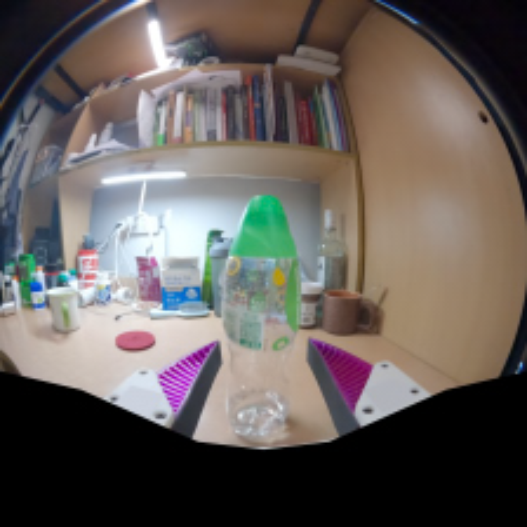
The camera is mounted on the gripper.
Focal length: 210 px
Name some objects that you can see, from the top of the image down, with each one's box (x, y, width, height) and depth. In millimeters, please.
book: [252, 75, 14, 66]; 457 mm
book: [285, 80, 14, 64]; 479 mm
clear plastic bottle: [221, 195, 78, 247]; 137 mm
clear glass bottle: [318, 209, 28, 80]; 567 mm
gray water bottle: [209, 238, 24, 80]; 529 mm
pink package: [136, 256, 24, 45]; 592 mm
brown mug: [322, 289, 54, 45]; 435 mm
red round coaster: [115, 332, 40, 19]; 327 mm

